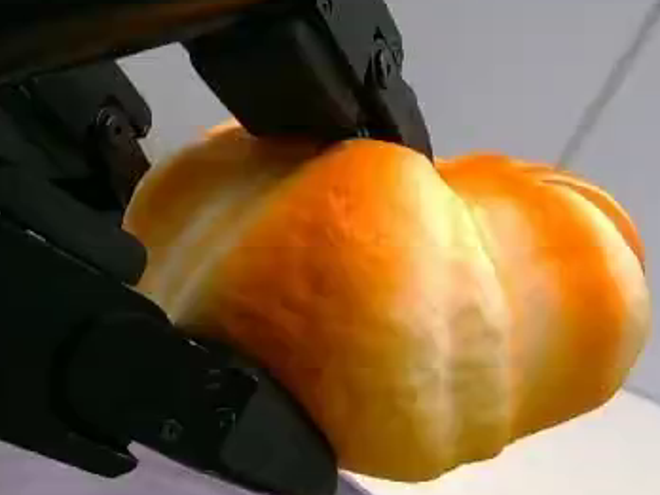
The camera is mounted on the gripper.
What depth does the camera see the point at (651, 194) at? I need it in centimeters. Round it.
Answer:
approximately 44 cm
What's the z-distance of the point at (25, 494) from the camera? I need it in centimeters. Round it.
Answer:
approximately 22 cm
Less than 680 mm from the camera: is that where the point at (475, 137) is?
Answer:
yes
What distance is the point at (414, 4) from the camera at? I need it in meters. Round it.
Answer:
approximately 0.41 m
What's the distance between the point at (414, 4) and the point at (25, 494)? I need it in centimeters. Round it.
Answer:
approximately 32 cm
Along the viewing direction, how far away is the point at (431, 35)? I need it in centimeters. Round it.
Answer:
approximately 42 cm
